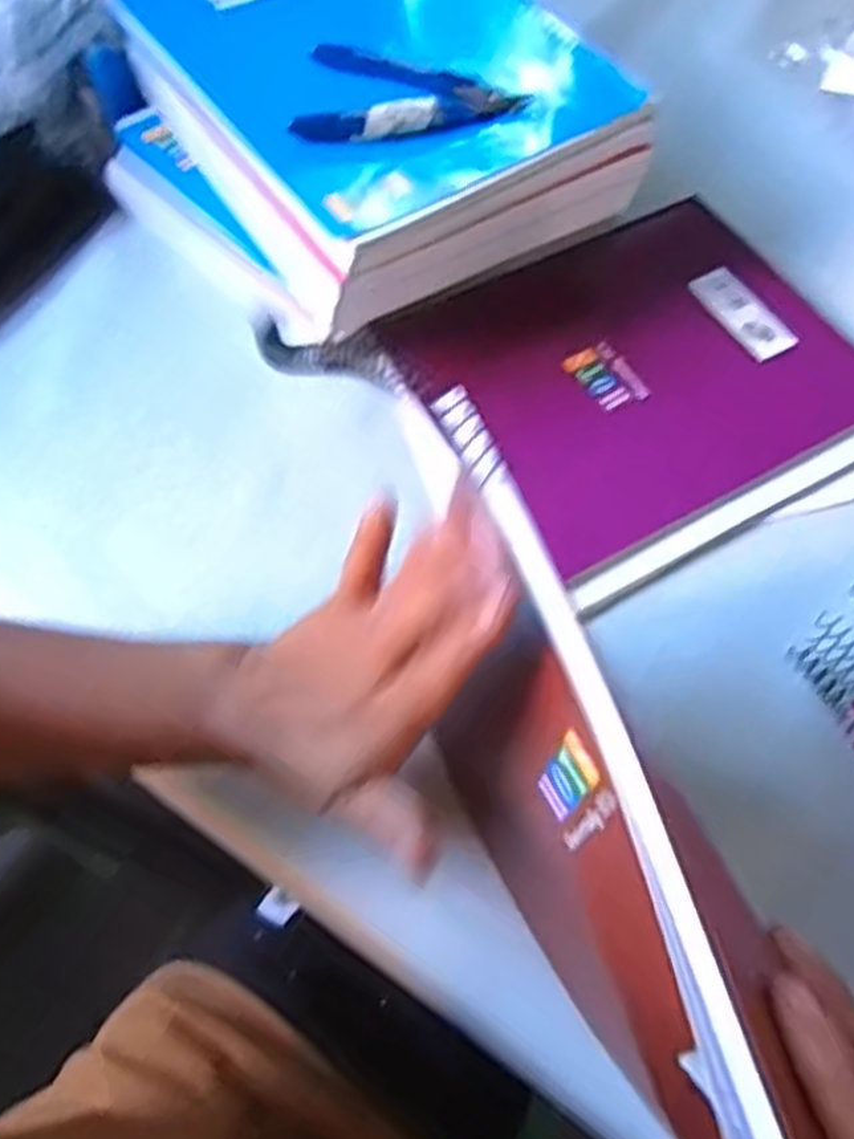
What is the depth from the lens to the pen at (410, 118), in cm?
46.5
